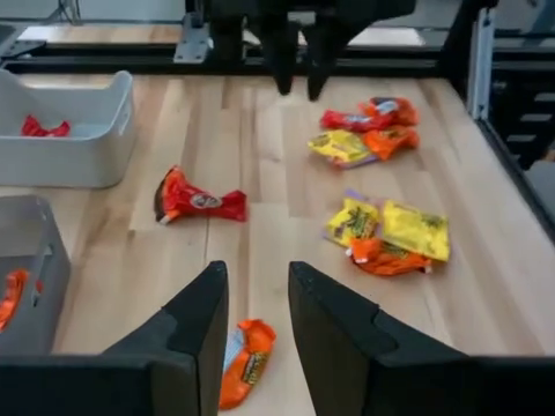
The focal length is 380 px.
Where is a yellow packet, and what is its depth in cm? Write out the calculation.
Pixel: (413, 229)
Endpoints: (382, 221), (448, 240)
Size in the image = sqrt((448 - 382)**2 + (240 - 221)**2) = 69 px
Physical size ~ 6.7 cm
Distance = focal length * physical size / size in the image = 380 * 6.7 / 69 = 36.9 cm
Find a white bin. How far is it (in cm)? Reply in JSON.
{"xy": [79, 161], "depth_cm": 40.8}
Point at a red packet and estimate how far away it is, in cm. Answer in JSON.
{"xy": [182, 200], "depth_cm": 40.4}
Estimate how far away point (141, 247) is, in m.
0.391
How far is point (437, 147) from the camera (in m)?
0.490
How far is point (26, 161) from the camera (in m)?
0.413
